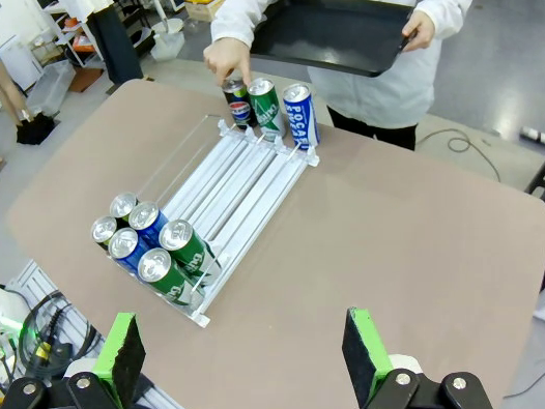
Give me the depth of the spot at pixel x=292, y=33.
Answer: roughly 69.8cm
how far away is the spot at pixel x=325, y=20 from the camera in this shot
Answer: roughly 68.8cm
I'd like the distance from the camera to the spot at pixel x=74, y=289.
Answer: roughly 67.9cm
So how far away from us is the spot at pixel x=219, y=399 in this picture?
Answer: roughly 50.9cm
How much further away from here is the spot at pixel x=388, y=83 than the spot at pixel x=117, y=367?
Answer: roughly 69.5cm
